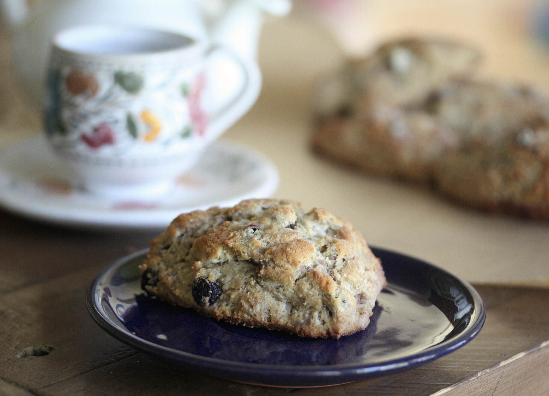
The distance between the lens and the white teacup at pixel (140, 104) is 20 inches.
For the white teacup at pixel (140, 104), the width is 5 inches.
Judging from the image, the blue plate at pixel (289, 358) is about 6 inches long.
